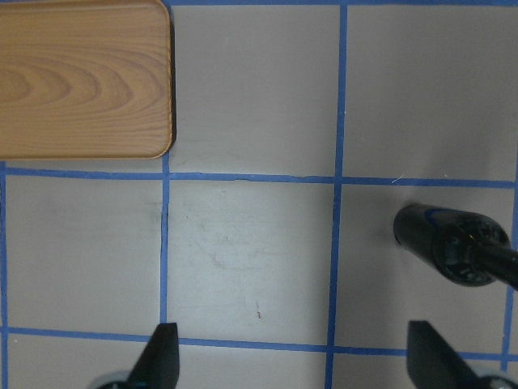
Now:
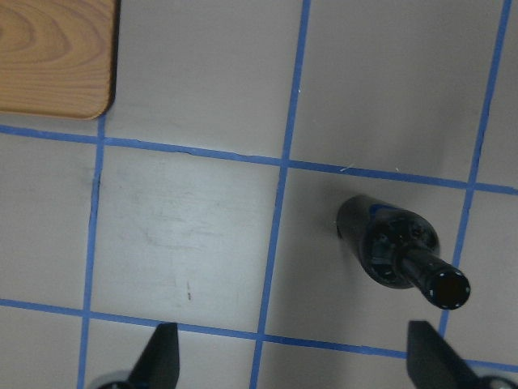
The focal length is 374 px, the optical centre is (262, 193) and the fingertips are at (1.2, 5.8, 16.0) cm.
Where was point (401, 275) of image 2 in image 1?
[481, 273]
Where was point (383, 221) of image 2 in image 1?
[451, 225]
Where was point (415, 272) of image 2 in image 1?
[499, 267]
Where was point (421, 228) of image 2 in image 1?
[489, 227]
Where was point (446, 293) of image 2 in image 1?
out of view
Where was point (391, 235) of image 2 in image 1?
[462, 236]
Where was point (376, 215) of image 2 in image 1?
[438, 219]
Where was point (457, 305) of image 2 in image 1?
out of view
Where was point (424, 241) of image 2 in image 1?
[495, 238]
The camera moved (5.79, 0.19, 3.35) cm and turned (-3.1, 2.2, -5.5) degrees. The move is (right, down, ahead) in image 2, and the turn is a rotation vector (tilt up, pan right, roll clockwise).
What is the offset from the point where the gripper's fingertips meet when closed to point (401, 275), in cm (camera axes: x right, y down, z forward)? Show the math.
In image 1: (481, 273)
Lens distortion: small
Corrected for the turn = (481, 273) rotated by (3.1, -2.2, 5.5) degrees = (452, 270)
Disparity in x = 452 - 401 = 51 px
Pixels from centre = 452 - 262 = 190 px
Depth = (focal length * move right - pixels from centre * move ahead) / disparity = (374 * 5.79 - 190 * 3.35) / 51 = (2165.46 - 636.5) / 51 = 1528.96 / 51 = 30.0 cm
Right of the camera = (x - centre x) * depth / focal length = (401 - 262) * 30.0 / 374 = 11.1 cm
Down from the camera = (y - centre y) * depth / focal length = (275 - 193) * 30.0 / 374 = 6.6 cm
Offset = (right, down, depth) - fingertips = (11.1, 6.6, 30.0) - (1.2, 5.8, 16.0) = (9.9, 0.8, 14.0) cm
Between the fingers? no
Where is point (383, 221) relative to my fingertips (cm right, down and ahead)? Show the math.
In image 1: (451, 225)
Lens distortion: small
Corrected for the turn = (451, 225) rotated by (3.1, -2.2, 5.5) degrees = (430, 221)
Disparity in x = 430 - 383 = 47 px
Pixels from centre = 430 - 262 = 168 px
Depth = (focal length * move right - pixels from centre * move ahead) / disparity = (374 * 5.79 - 168 * 3.35) / 47 = (2165.46 - 562.8) / 47 = 1602.66 / 47 = 34.1 cm
Right of the camera = (x - centre x) * depth / focal length = (383 - 262) * 34.1 / 374 = 11.0 cm
Down from the camera = (y - centre y) * depth / focal length = (221 - 193) * 34.1 / 374 = 2.6 cm
Offset = (right, down, depth) - fingertips = (11.0, 2.6, 34.1) - (1.2, 5.8, 16.0) = (9.8, -3.2, 18.1) cm
Between the fingers? no
